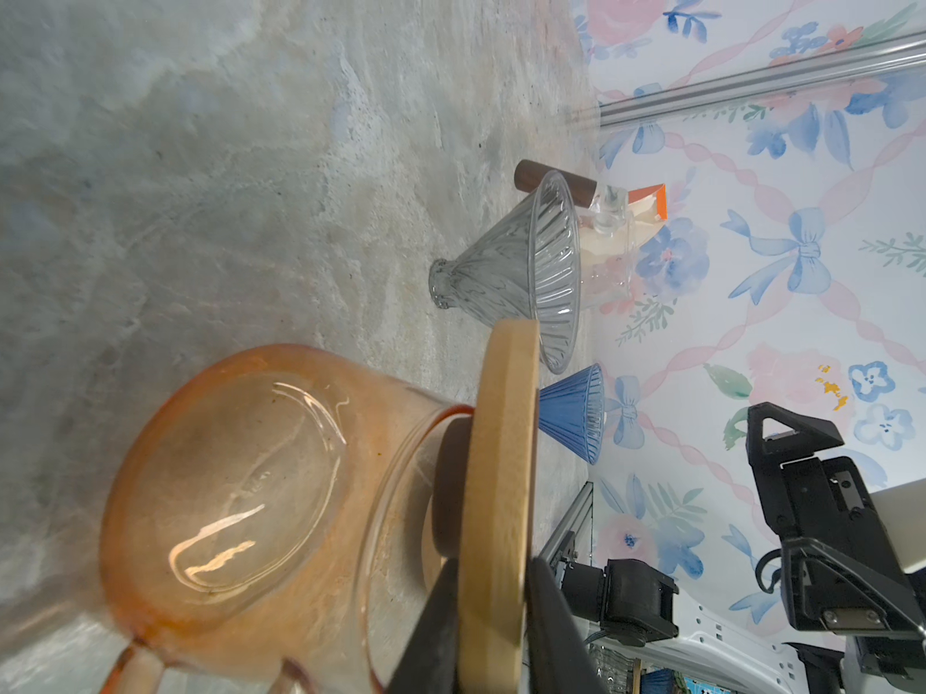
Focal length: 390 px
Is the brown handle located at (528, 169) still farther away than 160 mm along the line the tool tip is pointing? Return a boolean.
true
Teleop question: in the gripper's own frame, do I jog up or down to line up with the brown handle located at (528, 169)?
up
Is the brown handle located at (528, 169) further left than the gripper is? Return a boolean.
false
